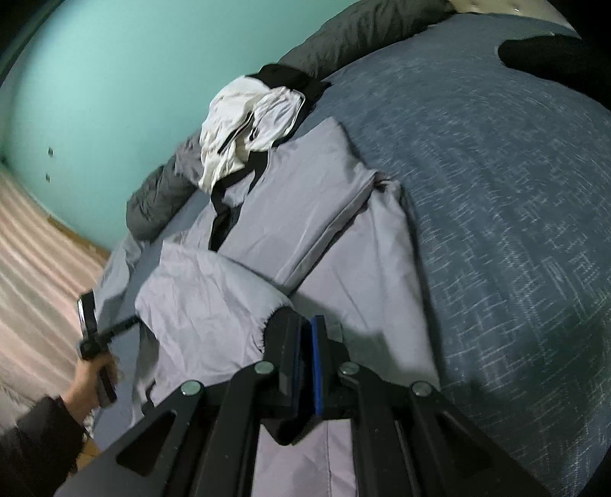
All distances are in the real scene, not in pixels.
direct distance point x=149, y=218–point x=296, y=259: 41.9 inches.
less depth (point x=149, y=218 vs point x=312, y=299): Point x=312, y=299.
point x=353, y=233 camera distance: 8.3 inches.
point x=282, y=388 / point x=368, y=250 distance: 5.5 inches.
viewer distance to point x=282, y=388: 3.0 inches.
camera range to point x=296, y=259: 8.7 inches.
